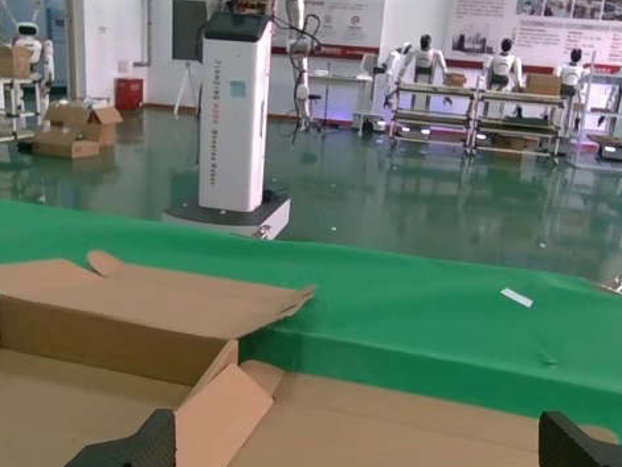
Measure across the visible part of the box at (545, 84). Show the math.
Physical size ≈ 34.6 cm
Opposite edges: (527, 83), (560, 86)
Size in pixels = sqrt((560 - 527)^2 + (86 - 83)^2) = 33 px
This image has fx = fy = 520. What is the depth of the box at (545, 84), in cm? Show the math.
Distance = focal length * physical size / size in pixels = 520 * 34.6 / 33 = 545.2 cm
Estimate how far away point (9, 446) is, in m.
0.373
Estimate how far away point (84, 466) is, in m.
0.123
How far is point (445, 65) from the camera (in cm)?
609.5
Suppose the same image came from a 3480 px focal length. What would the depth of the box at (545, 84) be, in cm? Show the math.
Distance = focal length * physical size / size in pixels = 3480 * 34.6 / 33 = 3648.7 cm
